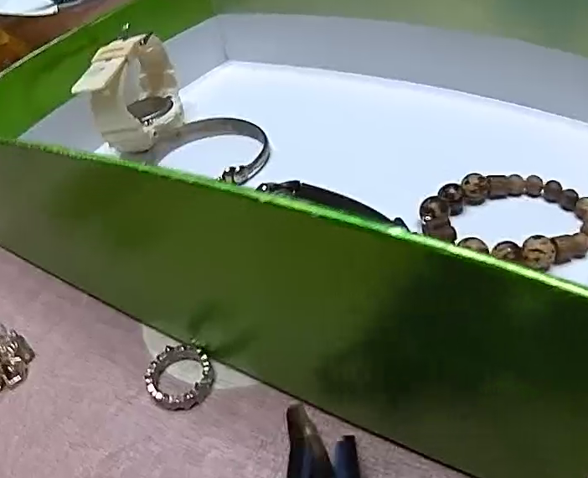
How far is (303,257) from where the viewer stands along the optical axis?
9.5 centimetres

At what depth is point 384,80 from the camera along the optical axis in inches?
11.32

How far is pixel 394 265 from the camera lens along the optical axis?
0.08m

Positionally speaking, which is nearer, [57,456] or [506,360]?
[506,360]

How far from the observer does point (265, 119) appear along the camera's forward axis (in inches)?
10.72

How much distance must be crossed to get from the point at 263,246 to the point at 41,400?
0.369ft

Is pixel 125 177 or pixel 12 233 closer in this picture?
pixel 125 177

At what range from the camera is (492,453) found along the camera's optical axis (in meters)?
0.10

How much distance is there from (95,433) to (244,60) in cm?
26.9

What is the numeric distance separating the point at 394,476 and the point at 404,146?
155 millimetres

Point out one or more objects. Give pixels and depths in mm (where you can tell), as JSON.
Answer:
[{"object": "brown bead bracelet", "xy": [515, 222]}, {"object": "cream watch", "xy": [134, 101], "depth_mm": 256}, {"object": "small dark ring", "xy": [307, 428]}, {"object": "metal bangle", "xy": [230, 138]}, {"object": "green box", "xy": [331, 298], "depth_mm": 99}]

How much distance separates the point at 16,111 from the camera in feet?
0.76

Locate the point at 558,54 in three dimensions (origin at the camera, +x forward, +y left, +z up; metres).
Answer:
(0.220, -0.127, 0.096)

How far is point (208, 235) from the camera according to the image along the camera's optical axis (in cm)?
10.9

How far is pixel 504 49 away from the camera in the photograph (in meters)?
0.24

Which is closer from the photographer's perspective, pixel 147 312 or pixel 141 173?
pixel 141 173

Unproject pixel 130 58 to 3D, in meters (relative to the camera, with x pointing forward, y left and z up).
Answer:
(0.234, 0.080, 0.090)

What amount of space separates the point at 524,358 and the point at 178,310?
10.0 cm
